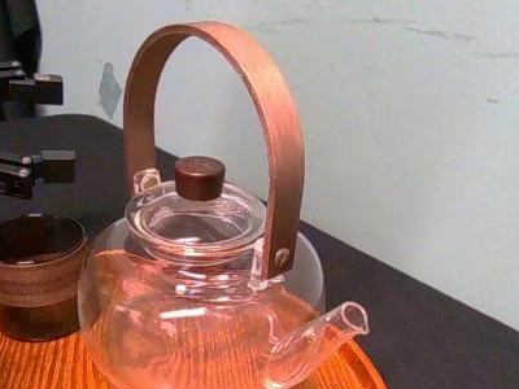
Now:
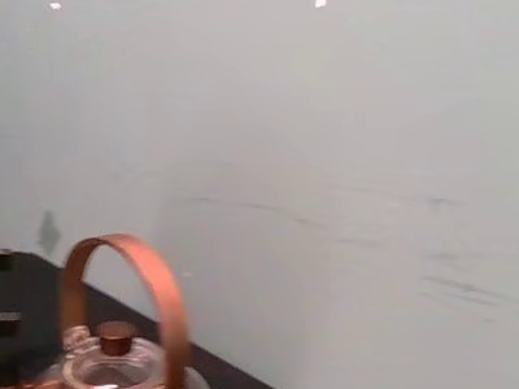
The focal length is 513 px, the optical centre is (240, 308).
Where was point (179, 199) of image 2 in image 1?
[265, 22]
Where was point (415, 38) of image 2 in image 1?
out of view
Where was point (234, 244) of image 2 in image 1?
[336, 77]
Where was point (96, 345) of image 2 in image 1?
[172, 191]
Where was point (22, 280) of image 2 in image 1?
[83, 142]
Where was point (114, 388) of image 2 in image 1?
[199, 241]
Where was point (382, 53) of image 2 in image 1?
out of view
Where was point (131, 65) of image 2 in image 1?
out of view
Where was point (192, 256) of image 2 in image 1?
hidden
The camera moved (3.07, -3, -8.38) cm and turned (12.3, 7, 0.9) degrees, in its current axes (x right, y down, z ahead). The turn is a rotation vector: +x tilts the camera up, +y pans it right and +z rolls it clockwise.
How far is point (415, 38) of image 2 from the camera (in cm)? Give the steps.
In image 1: out of view, so can't triangulate
Depth ≈ 37.5 cm
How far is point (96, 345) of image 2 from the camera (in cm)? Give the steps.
In image 1: (172, 191)
Lens distortion: small
With the camera's turn undone = (172, 191) rotated by (-12.3, -7, -0.9) degrees = (108, 303)
Parallax in y = 303 − 345 = -42 px
Pixels from centre = 303 − 308 = -5 px
Depth = (focal length × move down − pixels from centre × move ahead) ÷ parallax = (513 × (-3) − (-5) × (-8.38)) ÷ (-42) = (-1539 − 41.9) ÷ (-42) = -1580.9 ÷ (-42) = 37.6 cm
